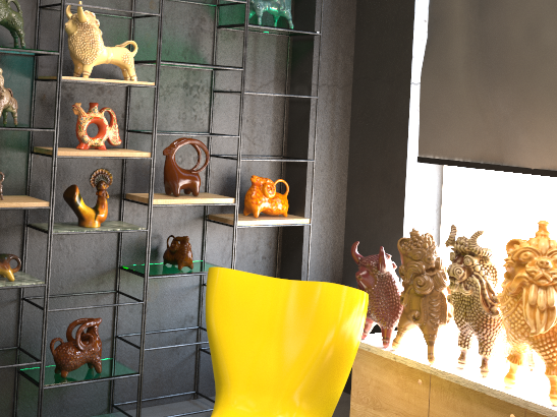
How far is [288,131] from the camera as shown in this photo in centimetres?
501

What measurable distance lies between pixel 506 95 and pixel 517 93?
2.7 inches

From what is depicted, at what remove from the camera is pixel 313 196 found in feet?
15.8

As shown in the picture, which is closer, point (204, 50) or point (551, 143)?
point (551, 143)

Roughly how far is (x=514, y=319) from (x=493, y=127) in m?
1.19

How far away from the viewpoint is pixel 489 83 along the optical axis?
4296 millimetres

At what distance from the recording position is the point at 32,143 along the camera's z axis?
407 centimetres

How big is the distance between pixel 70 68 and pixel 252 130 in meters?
1.12

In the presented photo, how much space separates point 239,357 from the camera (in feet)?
11.6

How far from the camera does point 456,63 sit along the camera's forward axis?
175 inches

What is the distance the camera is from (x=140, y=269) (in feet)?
14.4

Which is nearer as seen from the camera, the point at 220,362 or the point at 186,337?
the point at 220,362

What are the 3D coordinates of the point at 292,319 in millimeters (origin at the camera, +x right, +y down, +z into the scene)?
(51, 418, 3524)

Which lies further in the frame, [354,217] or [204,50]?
[354,217]

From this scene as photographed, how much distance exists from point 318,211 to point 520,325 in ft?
5.71

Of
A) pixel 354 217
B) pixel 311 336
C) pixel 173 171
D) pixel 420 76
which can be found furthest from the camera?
pixel 354 217

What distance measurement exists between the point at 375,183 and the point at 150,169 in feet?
4.38

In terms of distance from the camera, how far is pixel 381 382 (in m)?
4.07

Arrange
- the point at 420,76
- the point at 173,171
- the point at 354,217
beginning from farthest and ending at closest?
the point at 354,217 → the point at 420,76 → the point at 173,171

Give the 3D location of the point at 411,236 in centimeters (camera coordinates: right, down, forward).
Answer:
(56, 11, 389)

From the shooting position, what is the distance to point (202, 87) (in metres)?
4.62

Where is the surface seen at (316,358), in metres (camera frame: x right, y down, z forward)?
(0.13, 0.55, 3.43)

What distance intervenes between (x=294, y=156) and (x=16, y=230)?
63.3 inches
